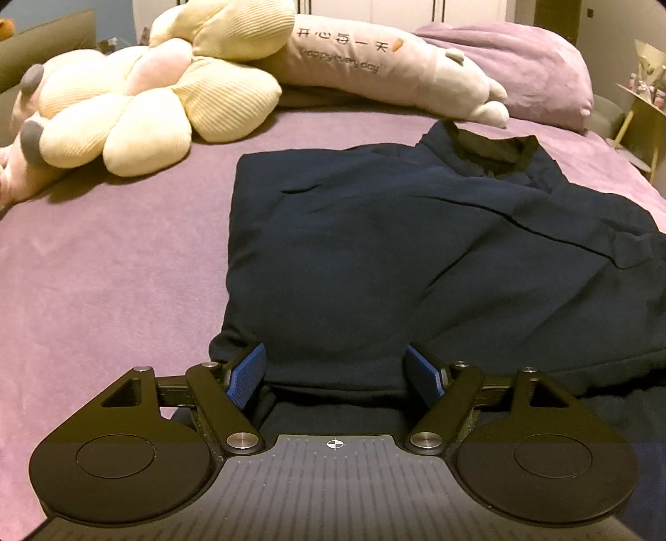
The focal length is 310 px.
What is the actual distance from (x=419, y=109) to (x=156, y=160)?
1.483 feet

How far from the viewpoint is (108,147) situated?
33.3cm

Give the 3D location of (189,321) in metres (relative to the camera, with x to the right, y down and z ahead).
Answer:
(-0.104, 0.033, 0.208)

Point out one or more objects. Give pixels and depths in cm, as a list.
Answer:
- dark navy garment (374, 233): 17.2 cm
- long rabbit pillow (374, 71): 43.3 cm
- purple bedsheet (103, 258): 25.5 cm
- flower cushion (136, 104): 36.2 cm

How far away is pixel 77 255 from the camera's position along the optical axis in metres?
0.259

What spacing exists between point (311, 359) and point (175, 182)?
1.057ft

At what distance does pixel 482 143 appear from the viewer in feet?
1.116

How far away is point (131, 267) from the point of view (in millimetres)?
246

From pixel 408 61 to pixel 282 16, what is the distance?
0.218 m

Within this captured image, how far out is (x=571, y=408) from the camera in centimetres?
6.0

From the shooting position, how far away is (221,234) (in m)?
0.274

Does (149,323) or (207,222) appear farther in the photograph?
(207,222)

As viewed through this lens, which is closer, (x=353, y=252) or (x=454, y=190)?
(x=353, y=252)

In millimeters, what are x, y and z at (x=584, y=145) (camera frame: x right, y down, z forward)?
(552, -286, 472)

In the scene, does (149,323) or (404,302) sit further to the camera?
(149,323)

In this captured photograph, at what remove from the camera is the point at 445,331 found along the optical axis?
14.8 cm

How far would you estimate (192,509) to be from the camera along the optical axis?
3.9 cm

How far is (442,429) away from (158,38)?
0.719 m
